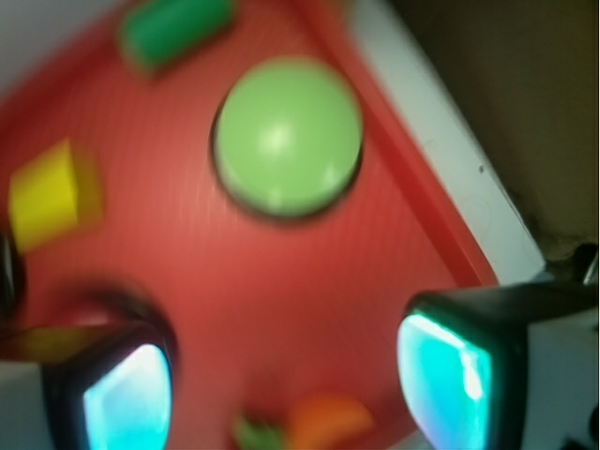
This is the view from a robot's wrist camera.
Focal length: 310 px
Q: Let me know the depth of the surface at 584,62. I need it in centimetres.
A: 12.8 cm.
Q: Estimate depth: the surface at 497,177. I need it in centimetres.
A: 19.6 cm.
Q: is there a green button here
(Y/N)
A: Y.
